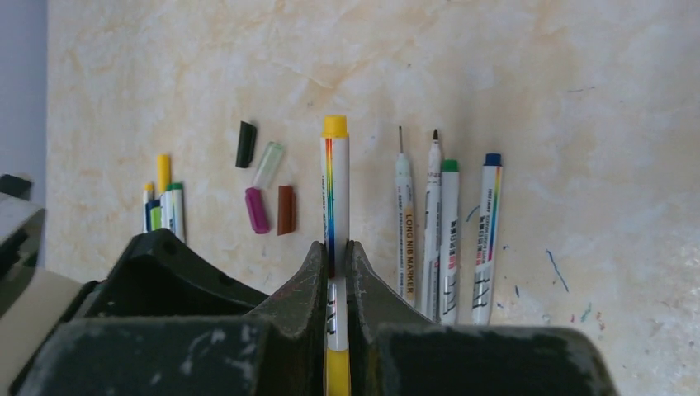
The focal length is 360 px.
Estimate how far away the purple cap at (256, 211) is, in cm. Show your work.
Actual span: about 4.2 cm
Edges: (250, 187), (262, 233)
Span in the image = sqrt((262 - 250)^2 + (233 - 187)^2) = 48 px
Depth = focal length * actual span / span in the image = 360 * 4.2 / 48 = 31.5 cm
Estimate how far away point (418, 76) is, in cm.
24.1
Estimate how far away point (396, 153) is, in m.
0.250
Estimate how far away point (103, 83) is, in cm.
47.5
